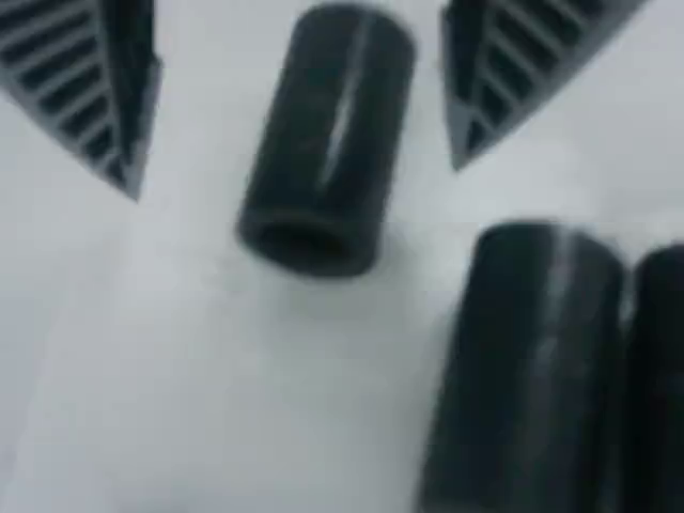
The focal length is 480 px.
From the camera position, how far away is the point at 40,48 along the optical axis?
6.6 cm

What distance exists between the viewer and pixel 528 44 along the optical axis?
0.068 meters

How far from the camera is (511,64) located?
7.3cm

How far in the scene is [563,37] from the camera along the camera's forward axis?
0.064 metres

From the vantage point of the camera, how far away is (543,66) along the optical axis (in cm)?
6.8

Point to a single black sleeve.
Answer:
[326, 139]

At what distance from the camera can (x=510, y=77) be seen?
73 millimetres

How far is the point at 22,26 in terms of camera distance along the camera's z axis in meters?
0.062

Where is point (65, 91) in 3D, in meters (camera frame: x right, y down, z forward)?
(-0.044, -0.025, 0.074)

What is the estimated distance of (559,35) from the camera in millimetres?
64
